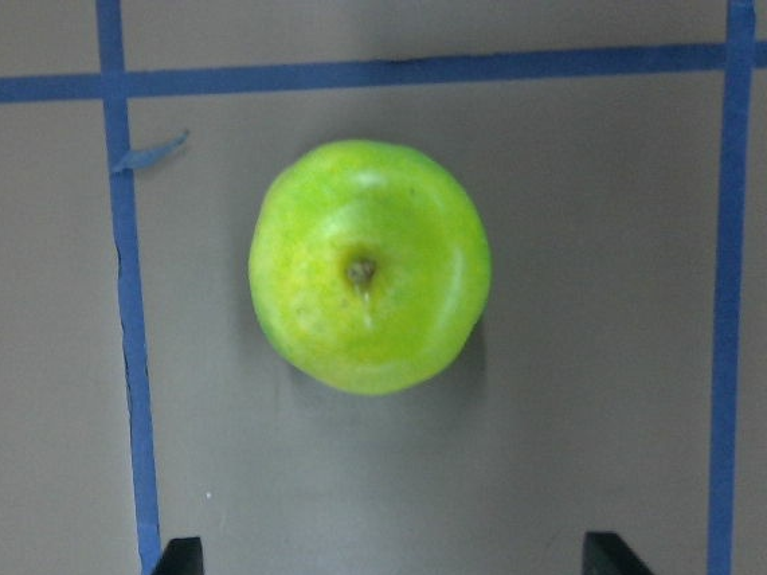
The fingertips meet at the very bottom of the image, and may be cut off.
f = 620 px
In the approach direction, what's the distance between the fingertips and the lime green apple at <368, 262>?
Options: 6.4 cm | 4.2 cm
6.4 cm
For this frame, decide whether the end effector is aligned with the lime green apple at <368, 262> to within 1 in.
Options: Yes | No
No
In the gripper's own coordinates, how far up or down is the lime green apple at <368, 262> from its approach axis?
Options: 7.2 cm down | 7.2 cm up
7.2 cm up
